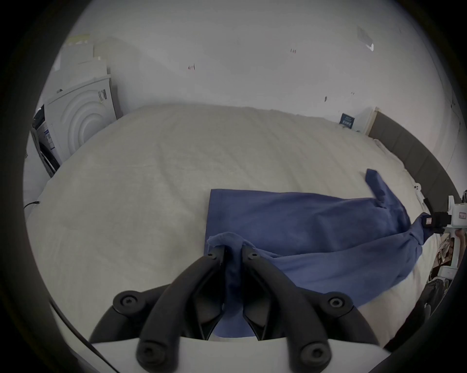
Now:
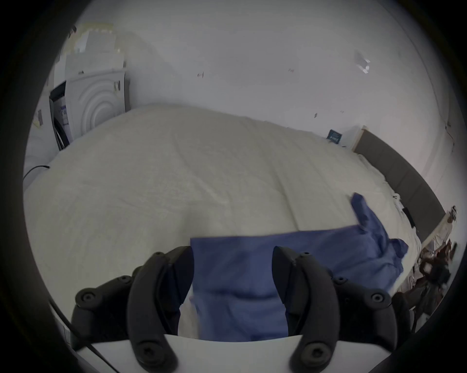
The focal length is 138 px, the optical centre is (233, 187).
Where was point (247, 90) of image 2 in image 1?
[246, 77]
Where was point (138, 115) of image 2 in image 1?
[126, 123]
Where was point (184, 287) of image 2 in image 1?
on the gripper
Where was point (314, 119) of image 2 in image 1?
[324, 103]
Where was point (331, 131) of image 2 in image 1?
[343, 115]
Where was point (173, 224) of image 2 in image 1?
hidden
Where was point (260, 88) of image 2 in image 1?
[260, 73]
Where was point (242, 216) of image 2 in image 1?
hidden
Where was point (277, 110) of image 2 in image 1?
[282, 96]
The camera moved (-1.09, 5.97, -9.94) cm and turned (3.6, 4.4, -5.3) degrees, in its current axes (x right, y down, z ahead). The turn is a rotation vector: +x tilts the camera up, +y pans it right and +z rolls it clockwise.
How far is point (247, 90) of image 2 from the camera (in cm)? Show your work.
In image 1: (246, 77)
Lens distortion: too large to triangulate
Depth by eye ≈ 86.1 cm
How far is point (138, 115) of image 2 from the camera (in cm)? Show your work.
In image 1: (126, 123)
Lens distortion: too large to triangulate
Depth by eye ≈ 56.5 cm
